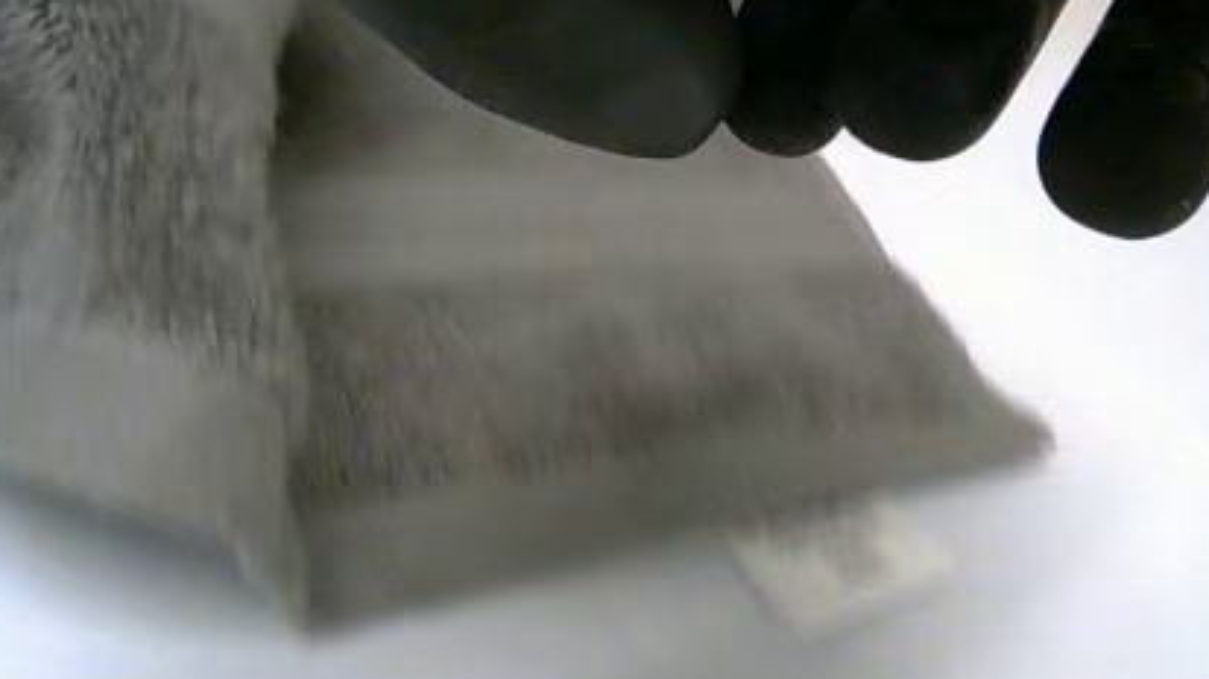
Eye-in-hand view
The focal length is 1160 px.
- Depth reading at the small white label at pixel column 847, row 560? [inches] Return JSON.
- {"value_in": 9.0}
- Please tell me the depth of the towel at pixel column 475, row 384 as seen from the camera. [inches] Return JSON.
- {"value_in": 8.8}
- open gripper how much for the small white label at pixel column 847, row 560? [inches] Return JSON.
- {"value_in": 0.9}
